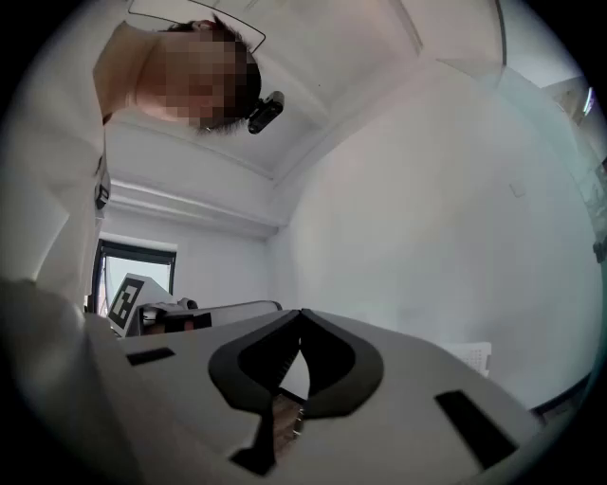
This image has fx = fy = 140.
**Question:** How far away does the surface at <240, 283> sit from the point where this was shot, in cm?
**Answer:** ~148.0 cm

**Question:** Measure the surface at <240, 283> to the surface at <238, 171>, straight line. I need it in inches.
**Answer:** ~60.5 in

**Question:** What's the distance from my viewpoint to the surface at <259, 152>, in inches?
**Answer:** ~76.9 in

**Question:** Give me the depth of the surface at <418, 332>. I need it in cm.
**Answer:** ~62.2 cm

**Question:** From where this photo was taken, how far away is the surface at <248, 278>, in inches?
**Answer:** ~61.6 in

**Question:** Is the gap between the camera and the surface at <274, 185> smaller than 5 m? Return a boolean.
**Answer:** true

